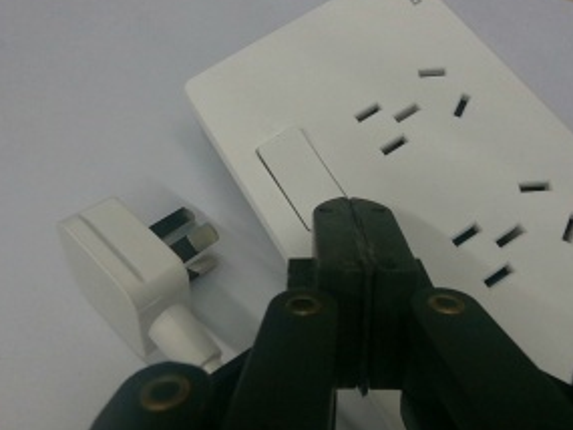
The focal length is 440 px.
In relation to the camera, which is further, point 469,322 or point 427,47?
point 427,47

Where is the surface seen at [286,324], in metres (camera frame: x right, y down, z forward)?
(0.000, 0.017, 0.068)

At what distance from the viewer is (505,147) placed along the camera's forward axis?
0.117 m

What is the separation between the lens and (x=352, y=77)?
130mm

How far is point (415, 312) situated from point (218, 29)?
0.150 m

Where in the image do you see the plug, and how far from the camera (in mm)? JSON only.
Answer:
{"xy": [121, 262], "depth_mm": 109}

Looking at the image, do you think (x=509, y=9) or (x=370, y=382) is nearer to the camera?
(x=370, y=382)

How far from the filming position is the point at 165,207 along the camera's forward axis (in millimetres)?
154

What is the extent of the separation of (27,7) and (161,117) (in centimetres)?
9.0

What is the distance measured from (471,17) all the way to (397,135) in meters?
0.077

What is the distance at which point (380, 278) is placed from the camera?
0.241 feet

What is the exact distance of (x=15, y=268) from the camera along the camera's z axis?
0.153 meters

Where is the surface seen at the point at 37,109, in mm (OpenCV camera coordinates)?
(-97, -41, 175)

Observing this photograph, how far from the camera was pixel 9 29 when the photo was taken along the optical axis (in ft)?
0.630

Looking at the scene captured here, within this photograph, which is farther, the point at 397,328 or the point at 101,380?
the point at 101,380

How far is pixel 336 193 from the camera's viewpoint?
0.119 meters

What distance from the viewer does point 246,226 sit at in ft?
0.482

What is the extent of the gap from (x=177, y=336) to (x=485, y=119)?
102mm

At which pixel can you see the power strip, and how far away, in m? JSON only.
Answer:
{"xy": [489, 151], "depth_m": 0.117}
